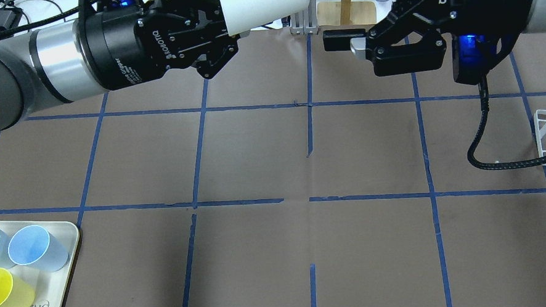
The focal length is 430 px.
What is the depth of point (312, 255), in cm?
83.4
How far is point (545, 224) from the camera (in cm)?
83.4
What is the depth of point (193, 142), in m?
0.955
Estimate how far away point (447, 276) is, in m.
0.803
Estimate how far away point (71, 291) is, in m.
0.832
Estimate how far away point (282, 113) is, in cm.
98.0
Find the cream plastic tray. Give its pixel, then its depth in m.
(2, 277), 0.789 m
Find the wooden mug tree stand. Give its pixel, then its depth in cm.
(347, 12), 116.7 cm
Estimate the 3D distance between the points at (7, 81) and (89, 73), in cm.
6.9
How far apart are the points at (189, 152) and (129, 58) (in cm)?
53.2
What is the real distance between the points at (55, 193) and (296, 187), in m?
0.515
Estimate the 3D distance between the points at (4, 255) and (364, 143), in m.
0.738
